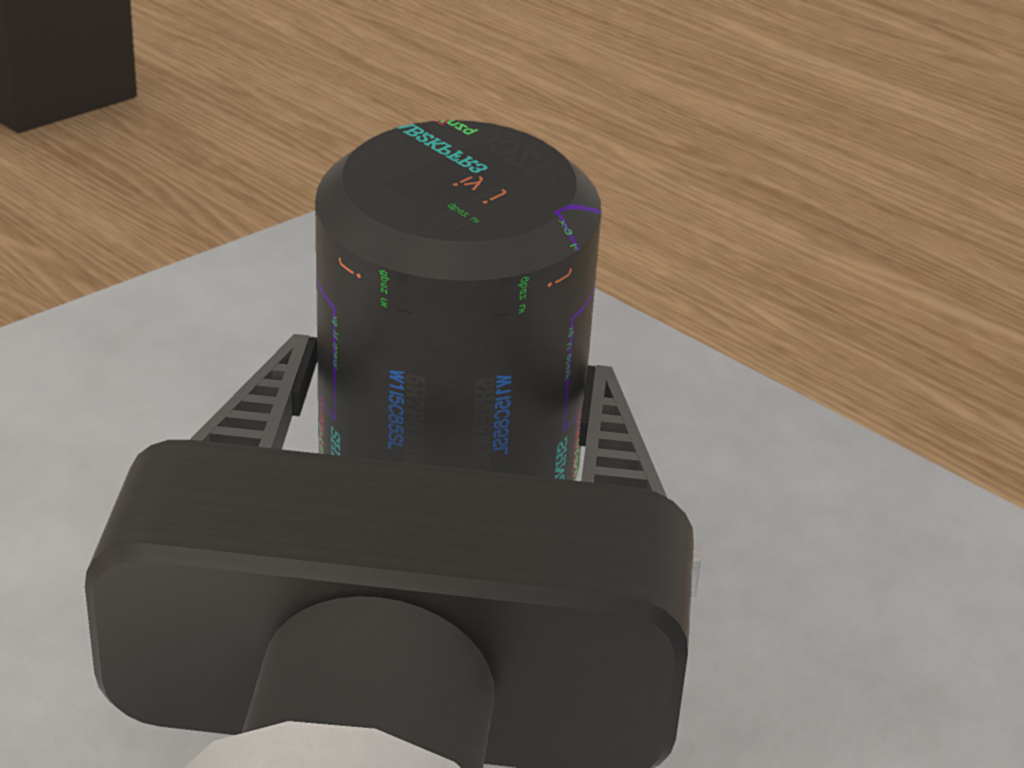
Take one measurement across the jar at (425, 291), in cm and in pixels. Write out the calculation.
Real span ≈ 6.3 cm
Edges: (316, 282), (592, 306)
Span in the image = √((592 − 316)² + (306 − 282)²) = 277 px
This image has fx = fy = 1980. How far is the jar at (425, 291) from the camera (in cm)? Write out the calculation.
Depth = focal length × real span ÷ span in the image = 1980 × 6.3 ÷ 277 = 45.0 cm
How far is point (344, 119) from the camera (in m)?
2.975
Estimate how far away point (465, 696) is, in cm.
36.8
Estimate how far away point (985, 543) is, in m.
0.618
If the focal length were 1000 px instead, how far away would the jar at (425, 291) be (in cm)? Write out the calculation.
Depth = focal length × real span ÷ span in the image = 1000 × 6.3 ÷ 277 = 22.7 cm
